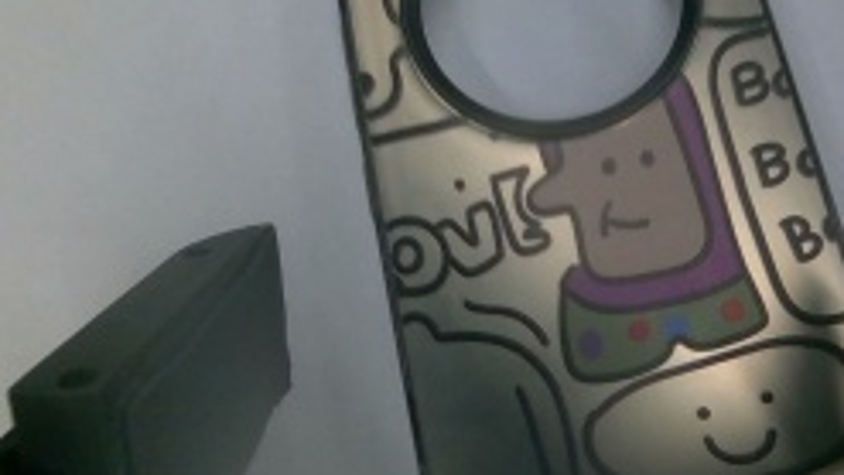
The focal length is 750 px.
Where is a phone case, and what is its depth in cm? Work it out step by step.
Pixel: (668, 456)
Edges: (393, 301), (832, 213)
Size in pixels = √((832 - 393)² + (301 - 213)²) = 448 px
Actual size ≈ 7.5 cm
Distance from the camera = focal length × actual size / size in pixels = 750 × 7.5 / 448 = 12.6 cm
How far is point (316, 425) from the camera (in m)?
0.13
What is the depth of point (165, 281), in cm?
6.7
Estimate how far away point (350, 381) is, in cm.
13.5
